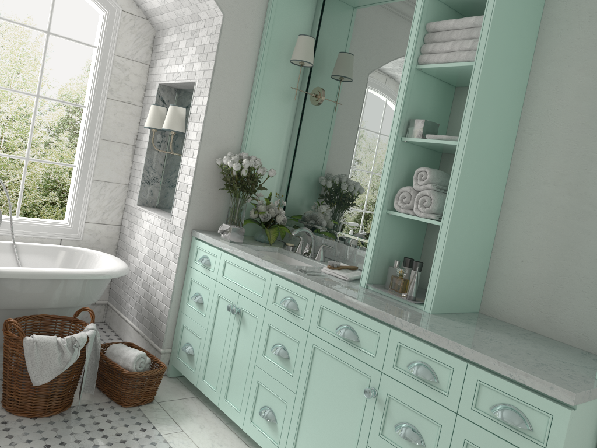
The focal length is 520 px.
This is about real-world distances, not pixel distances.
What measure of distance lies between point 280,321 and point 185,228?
125 cm

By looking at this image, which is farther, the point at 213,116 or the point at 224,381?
the point at 213,116

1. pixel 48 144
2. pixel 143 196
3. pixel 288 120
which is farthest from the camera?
pixel 48 144

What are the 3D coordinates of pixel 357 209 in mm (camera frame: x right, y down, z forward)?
(411, 48, 3619)

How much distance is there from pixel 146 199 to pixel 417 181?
2.71 metres

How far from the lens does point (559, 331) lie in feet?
8.20

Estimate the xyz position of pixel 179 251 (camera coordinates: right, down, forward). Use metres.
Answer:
(-0.89, 0.37, 3.87)

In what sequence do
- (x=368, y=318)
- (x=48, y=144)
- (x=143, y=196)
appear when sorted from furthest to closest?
(x=48, y=144) → (x=143, y=196) → (x=368, y=318)

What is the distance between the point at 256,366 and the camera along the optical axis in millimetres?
3112

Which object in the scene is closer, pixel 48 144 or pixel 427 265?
pixel 427 265

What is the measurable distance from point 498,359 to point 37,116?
885cm

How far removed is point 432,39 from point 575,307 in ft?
5.08

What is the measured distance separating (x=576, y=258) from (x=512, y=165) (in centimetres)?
59

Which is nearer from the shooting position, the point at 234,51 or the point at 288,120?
the point at 234,51

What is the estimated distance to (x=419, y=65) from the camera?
2.84 meters

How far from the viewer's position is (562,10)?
2672 millimetres

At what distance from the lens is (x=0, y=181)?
3.98 metres

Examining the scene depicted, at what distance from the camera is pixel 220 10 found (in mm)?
3771

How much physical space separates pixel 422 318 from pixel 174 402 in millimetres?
2005

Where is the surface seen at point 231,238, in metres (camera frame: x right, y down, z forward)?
(-0.47, 0.25, 3.62)

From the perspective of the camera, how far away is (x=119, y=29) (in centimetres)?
452

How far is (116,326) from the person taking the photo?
182 inches

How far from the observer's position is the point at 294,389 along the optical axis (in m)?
2.83
